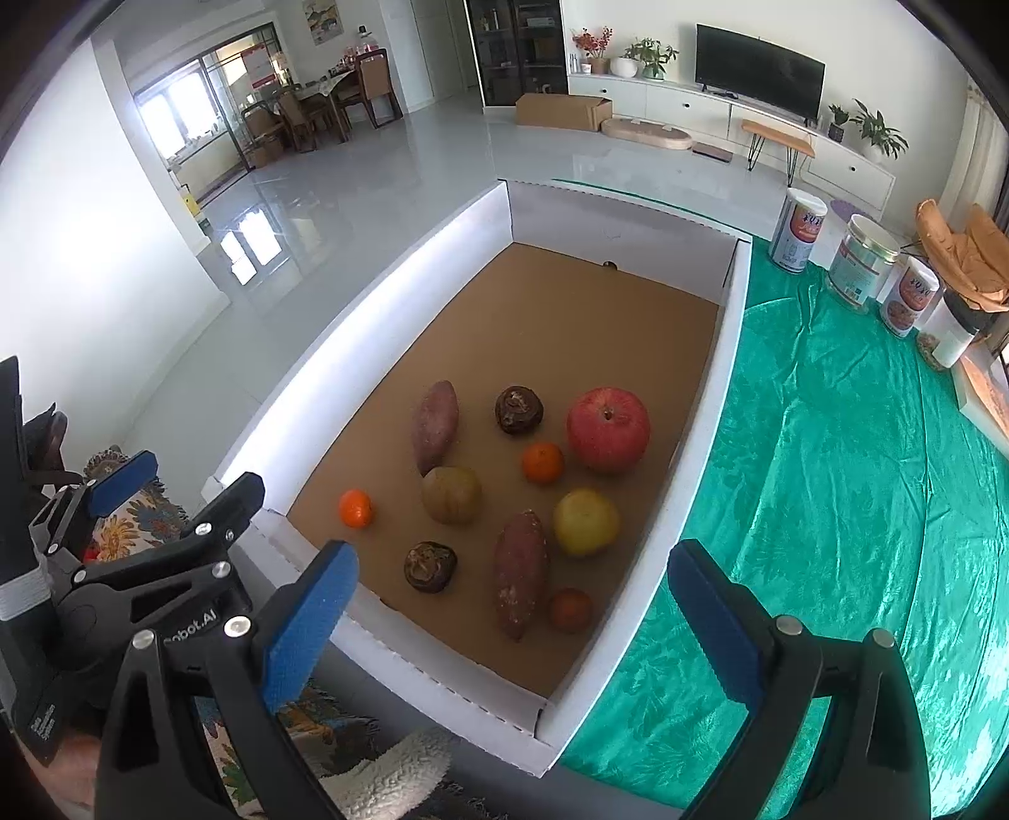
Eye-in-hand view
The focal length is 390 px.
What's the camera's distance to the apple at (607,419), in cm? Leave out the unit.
28.5

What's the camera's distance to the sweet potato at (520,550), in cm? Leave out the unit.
25.9

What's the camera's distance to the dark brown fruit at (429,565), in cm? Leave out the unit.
27.3

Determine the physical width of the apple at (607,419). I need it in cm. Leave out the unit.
6.4

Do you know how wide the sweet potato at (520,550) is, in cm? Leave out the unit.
3.7

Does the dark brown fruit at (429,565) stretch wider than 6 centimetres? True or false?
False

